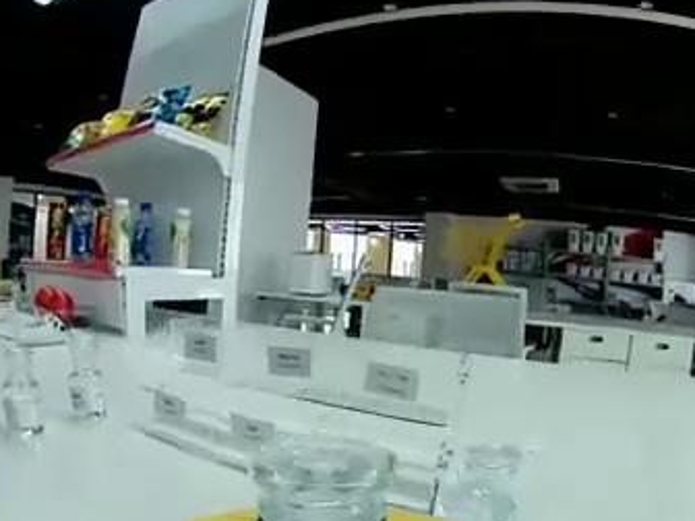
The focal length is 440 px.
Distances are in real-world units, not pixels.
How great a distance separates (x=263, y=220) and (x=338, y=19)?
1.663 meters

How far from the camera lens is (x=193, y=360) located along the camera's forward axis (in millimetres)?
466

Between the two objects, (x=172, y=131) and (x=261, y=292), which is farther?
(x=261, y=292)

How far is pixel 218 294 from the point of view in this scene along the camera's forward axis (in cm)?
121.9

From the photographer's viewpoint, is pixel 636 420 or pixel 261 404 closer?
pixel 261 404

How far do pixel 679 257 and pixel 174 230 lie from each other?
657.9cm

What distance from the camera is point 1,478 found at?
250 millimetres

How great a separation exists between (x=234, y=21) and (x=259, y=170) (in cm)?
208.3

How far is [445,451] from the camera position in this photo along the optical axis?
0.336 m

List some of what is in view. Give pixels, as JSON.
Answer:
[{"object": "clear glass reagent bottle", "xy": [321, 499]}, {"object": "clear reagent rack", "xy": [269, 410]}]

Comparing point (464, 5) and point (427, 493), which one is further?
point (464, 5)

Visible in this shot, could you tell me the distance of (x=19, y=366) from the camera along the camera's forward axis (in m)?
0.346

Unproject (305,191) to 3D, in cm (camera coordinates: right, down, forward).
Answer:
(-37.7, -62.9, 390.4)

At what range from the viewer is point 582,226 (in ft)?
18.870

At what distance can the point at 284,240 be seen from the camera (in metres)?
3.621

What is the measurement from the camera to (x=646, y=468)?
0.375 m

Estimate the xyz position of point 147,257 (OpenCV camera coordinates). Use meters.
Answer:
(-0.649, -0.020, 1.323)

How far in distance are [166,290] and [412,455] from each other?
2.893 ft
